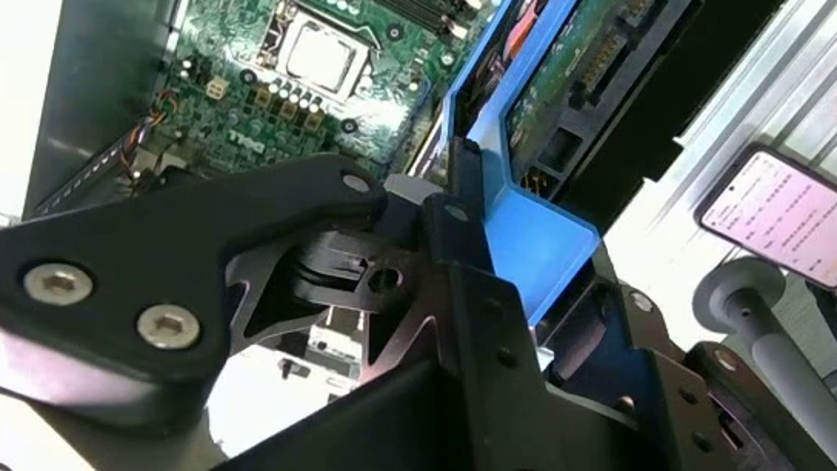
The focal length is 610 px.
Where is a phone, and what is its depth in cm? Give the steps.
Pixel: (768, 207)
Edges: (774, 261), (820, 178)
Size in the image = √((820 − 774)² + (261 − 178)²) = 95 px
Physical size ≈ 7.8 cm
Depth = focal length × physical size / size in the image = 610 × 7.8 / 95 = 50.1 cm
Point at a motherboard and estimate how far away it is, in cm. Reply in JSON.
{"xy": [330, 26], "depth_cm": 39.3}
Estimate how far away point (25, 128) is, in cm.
28.4
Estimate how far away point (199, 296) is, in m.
0.072
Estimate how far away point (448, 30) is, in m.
0.393
